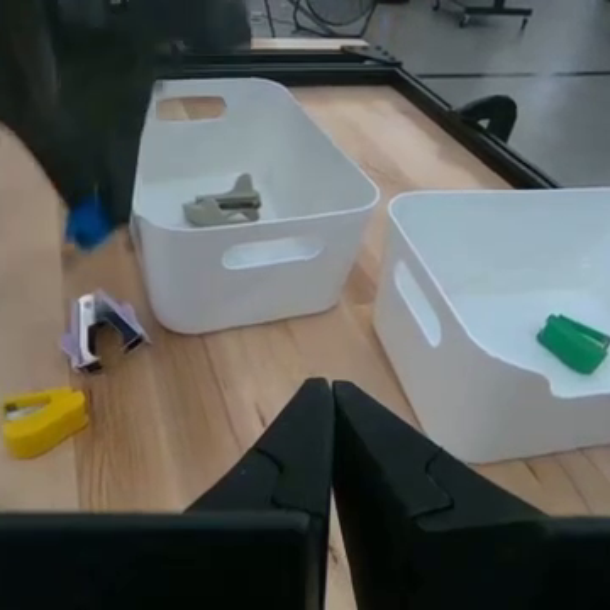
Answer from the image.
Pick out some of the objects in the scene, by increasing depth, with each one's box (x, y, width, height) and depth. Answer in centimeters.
1. yellow stapler: [2, 388, 86, 71]; 25.7 cm
2. purple staple remover: [61, 290, 90, 83]; 32.3 cm
3. white plastic bin: [132, 78, 246, 256]; 38.7 cm

